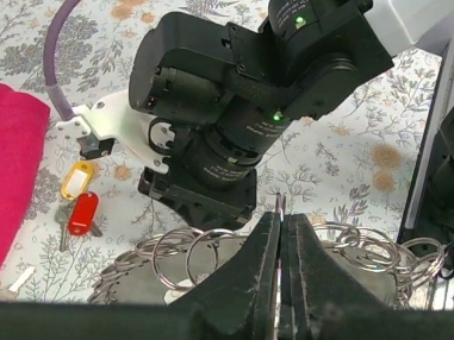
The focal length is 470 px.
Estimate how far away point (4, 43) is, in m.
0.609
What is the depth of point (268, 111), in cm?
32.4
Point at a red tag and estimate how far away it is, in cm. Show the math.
Position in the image: (87, 201)
Edge pixels: (75, 234), (91, 192)
Apparent size = sqrt((91 - 75)^2 + (234 - 192)^2) = 45 px
Physical size: about 4.7 cm
Depth = focal length * physical size / apparent size = 470 * 4.7 / 45 = 49.1 cm
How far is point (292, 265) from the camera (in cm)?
9.8
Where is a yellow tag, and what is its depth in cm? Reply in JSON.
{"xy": [81, 171], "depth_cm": 51.0}
